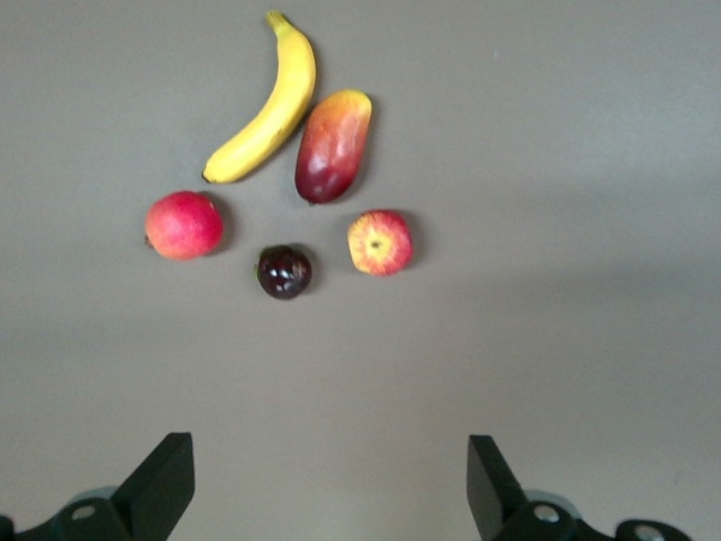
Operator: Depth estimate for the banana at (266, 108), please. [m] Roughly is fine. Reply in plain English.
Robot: The z-distance from the camera to the banana at (266, 108) is 0.49 m.
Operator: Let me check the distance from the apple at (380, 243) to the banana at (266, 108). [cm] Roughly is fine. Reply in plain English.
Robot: As the crow flies, the apple at (380, 243) to the banana at (266, 108) is 18 cm.
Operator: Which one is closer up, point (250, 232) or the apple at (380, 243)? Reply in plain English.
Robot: Comparing point (250, 232) with the apple at (380, 243), the nearer to the camera is the apple at (380, 243).
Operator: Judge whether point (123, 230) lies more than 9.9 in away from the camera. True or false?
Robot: true
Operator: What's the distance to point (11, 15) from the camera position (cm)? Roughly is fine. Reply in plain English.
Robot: The distance from the camera to point (11, 15) is 53 cm.
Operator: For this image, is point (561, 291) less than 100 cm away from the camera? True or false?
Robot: true
